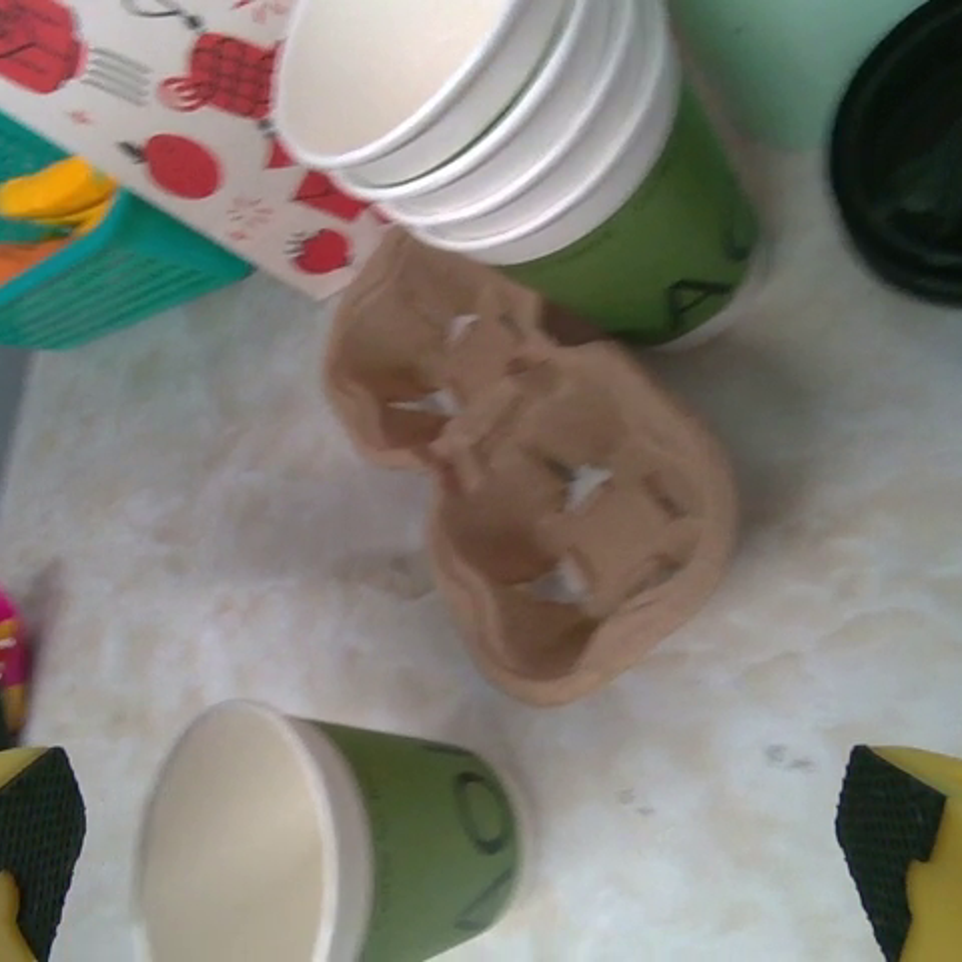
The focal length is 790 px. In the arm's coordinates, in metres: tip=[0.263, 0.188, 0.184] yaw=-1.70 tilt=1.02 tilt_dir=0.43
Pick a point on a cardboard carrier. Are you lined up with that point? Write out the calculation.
Cardboard carrier: at (558, 502)
Spot straight below the gripper: (865, 779)
Offset right in the picture: about -0.092 m
Offset up in the picture: about 0.100 m
Picture right, in the arm's axes = (cos(yaw), sin(yaw)) = (cos(-1.70), sin(-1.70)) = (-0.129, -0.992)
Picture up, in the arm's axes = (-sin(yaw), cos(yaw)) = (0.992, -0.129)
Move = offset right * picture right + offset up * picture up = -0.092 * (-0.129, -0.992) + 0.100 * (0.992, -0.129) = (0.111, 0.078) m
New position = tip + move = (0.263, 0.188) + (0.111, 0.078) = (0.374, 0.266) m
Distance to move = sqrt(0.111^2 + 0.078^2) = 0.136 m
Lined up (within 0.02 m)? 0.136 >= 0.02, so no
